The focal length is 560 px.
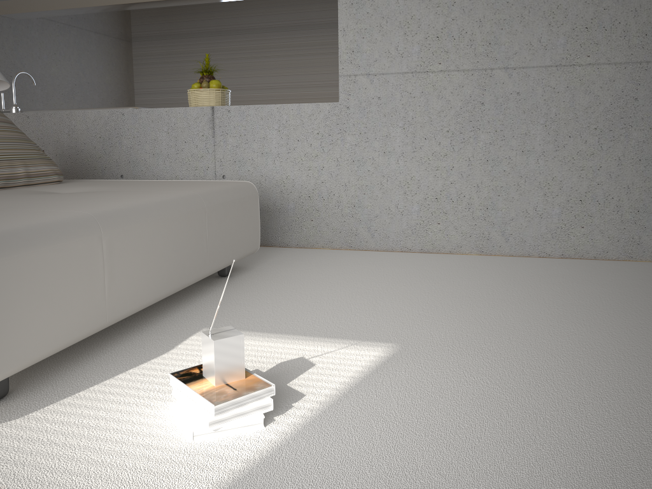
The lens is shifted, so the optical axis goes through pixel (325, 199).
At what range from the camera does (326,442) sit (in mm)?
1418

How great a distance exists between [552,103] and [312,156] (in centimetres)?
158

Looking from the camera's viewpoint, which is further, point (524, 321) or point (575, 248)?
point (575, 248)

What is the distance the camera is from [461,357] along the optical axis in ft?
6.42

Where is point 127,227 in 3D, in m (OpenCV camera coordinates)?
(-0.75, 0.11, 2.13)

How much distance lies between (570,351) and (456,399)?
0.60 meters

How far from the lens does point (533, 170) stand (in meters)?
3.53

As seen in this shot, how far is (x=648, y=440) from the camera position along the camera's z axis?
141 centimetres

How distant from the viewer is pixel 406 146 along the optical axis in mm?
3723

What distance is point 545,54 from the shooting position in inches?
135

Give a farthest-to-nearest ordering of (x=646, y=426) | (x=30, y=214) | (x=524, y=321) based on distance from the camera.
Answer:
(x=524, y=321)
(x=30, y=214)
(x=646, y=426)

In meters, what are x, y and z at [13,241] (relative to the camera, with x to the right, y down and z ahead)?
(-0.90, 0.12, 1.63)

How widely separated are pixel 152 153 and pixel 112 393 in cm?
276

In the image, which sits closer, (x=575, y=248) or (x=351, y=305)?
(x=351, y=305)

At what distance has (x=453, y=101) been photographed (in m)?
3.61

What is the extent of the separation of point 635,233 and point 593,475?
99.5 inches

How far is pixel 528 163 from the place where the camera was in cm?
353

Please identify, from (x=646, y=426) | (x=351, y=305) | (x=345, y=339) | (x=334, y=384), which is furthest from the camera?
(x=351, y=305)

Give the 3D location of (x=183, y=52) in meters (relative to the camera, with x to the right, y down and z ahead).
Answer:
(-2.17, -2.23, 8.54)

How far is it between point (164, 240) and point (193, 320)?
1.19 ft

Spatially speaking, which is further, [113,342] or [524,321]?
[524,321]

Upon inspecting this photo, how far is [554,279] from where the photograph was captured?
300 centimetres

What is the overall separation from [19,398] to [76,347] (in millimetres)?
416
